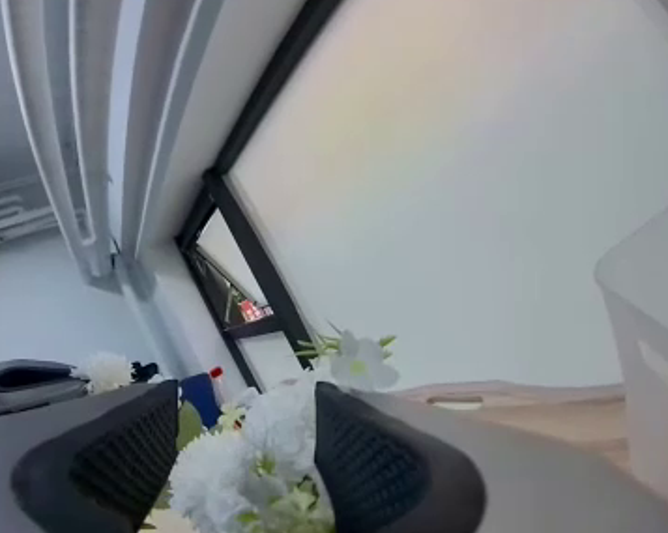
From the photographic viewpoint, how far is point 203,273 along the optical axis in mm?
1901

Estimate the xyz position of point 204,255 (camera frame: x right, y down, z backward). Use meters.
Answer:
(-0.913, -0.072, -1.874)

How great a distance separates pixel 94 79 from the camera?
561mm

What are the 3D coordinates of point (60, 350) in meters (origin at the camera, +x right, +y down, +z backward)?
(-2.263, 0.815, -1.662)

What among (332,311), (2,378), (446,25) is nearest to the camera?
(2,378)

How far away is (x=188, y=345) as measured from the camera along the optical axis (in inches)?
71.15

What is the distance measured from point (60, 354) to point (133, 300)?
85.2 cm

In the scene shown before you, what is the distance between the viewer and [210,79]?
703mm

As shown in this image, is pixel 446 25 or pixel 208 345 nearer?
pixel 446 25

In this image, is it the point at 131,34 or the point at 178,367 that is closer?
the point at 131,34

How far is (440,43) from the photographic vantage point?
0.585 m

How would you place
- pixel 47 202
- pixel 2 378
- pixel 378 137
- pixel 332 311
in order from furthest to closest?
pixel 47 202 > pixel 332 311 > pixel 378 137 > pixel 2 378

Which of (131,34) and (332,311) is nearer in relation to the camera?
(131,34)

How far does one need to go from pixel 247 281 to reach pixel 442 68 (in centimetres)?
152.7

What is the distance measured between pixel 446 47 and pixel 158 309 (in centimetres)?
251.3

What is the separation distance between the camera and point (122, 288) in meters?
2.034

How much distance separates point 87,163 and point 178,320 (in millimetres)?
1242

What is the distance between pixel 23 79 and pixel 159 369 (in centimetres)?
236.4

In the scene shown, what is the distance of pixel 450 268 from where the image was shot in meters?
0.828

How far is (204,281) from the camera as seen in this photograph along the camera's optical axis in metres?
1.898

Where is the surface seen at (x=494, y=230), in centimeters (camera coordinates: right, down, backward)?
(40.9, -8.2, -71.2)

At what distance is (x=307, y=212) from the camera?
1.089 meters

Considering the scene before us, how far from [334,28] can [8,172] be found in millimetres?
2836
